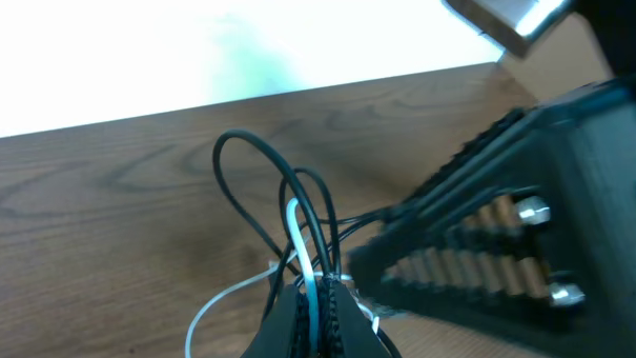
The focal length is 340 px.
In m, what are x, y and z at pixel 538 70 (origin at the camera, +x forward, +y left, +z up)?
(0.790, -0.511, 0.252)

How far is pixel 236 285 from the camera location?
0.38m

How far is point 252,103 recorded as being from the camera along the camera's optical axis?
21.98 inches

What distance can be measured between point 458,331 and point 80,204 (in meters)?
0.47

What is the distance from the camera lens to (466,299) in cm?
9.8

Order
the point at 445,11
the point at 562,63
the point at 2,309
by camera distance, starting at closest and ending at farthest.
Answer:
the point at 2,309, the point at 445,11, the point at 562,63

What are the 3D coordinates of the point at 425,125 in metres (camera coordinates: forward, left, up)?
(0.640, -0.200, 0.099)

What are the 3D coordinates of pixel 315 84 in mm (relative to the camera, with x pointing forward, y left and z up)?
(616, 4, 169)

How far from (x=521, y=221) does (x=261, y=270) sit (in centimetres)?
35.1

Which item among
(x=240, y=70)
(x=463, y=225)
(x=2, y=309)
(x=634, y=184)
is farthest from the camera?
(x=240, y=70)

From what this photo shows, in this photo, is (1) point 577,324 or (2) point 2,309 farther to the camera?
(2) point 2,309

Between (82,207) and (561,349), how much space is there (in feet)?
1.48

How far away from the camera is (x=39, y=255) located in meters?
0.35

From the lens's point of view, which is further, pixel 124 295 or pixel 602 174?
pixel 124 295

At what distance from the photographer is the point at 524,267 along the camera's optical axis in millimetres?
88

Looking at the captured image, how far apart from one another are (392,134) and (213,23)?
0.33 meters

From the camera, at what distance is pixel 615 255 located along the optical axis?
69mm

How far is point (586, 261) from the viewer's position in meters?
0.07

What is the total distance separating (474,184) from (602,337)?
42mm

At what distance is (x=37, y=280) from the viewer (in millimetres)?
333

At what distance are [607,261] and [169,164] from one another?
0.46 metres

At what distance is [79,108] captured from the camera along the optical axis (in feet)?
1.42

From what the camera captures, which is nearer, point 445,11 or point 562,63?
point 445,11
